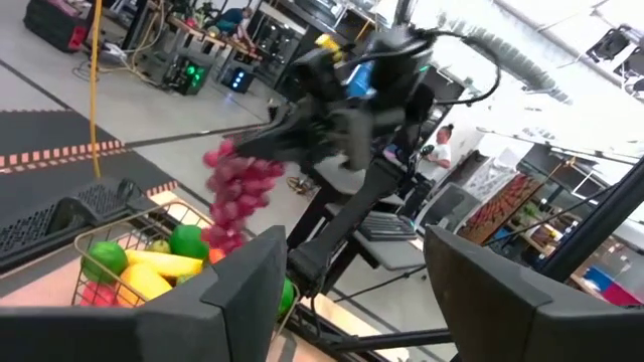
| point column 324, row 205-to-point column 596, row 53 depth gap | 2.06 metres |
| deeper of point column 88, row 288 and point column 264, row 180 | Point column 88, row 288 |
| straight-line distance point column 264, row 180 to point column 324, row 205 | 0.95 metres |
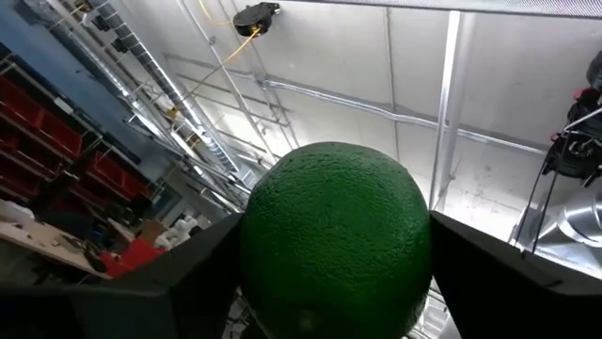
| point column 373, row 93-to-point column 242, row 72 depth gap | 0.83 metres |
| deeper of point column 257, row 137 and point column 414, row 52 | Point column 257, row 137 |
| straight-line distance point column 373, row 93 to point column 369, row 19 | 0.65 metres |
